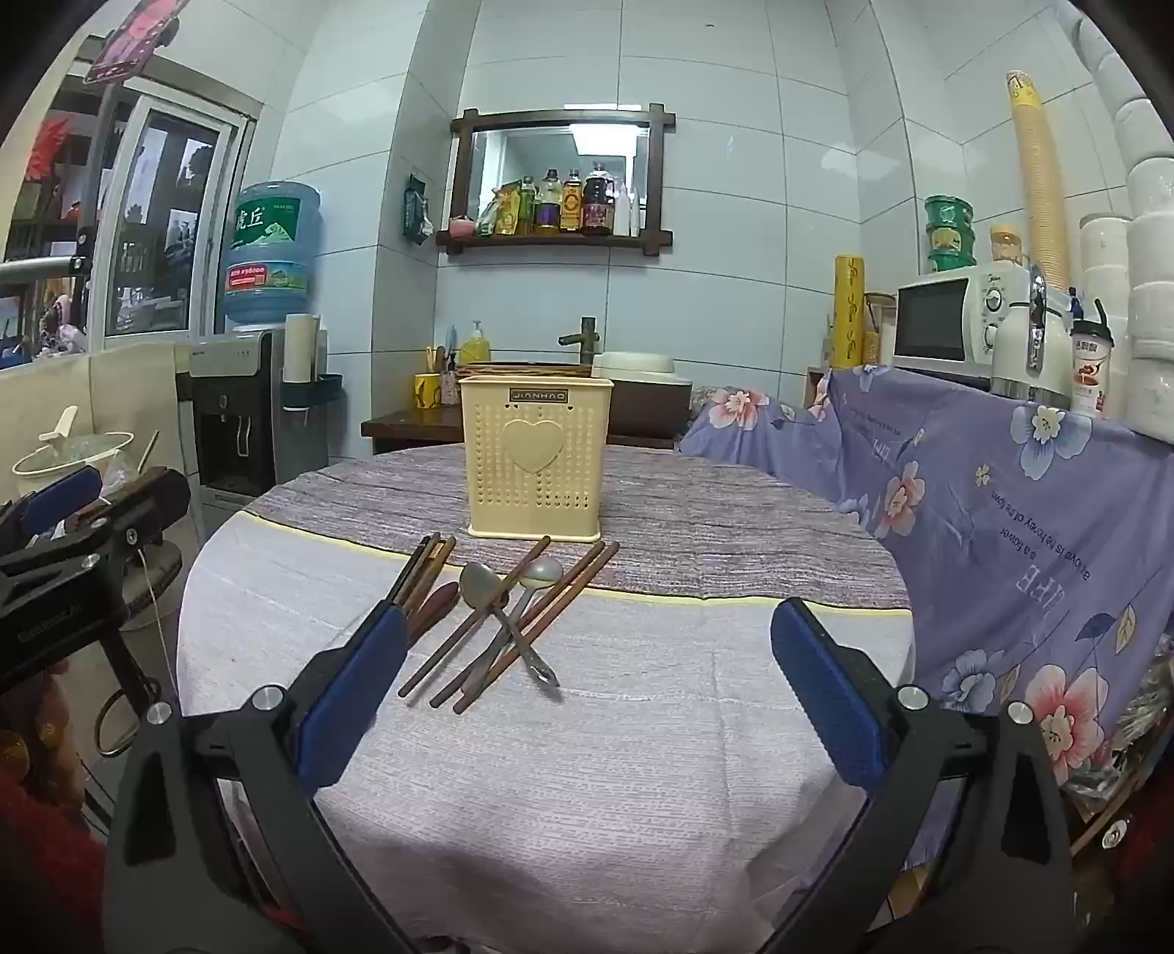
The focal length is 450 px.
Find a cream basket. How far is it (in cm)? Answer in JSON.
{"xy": [536, 435], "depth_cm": 41.1}
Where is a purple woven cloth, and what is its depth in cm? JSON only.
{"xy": [963, 514], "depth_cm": 54.1}
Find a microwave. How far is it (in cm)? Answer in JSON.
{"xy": [947, 312], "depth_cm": 71.6}
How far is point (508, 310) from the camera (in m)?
1.416
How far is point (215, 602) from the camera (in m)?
0.260
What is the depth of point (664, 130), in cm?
119.6
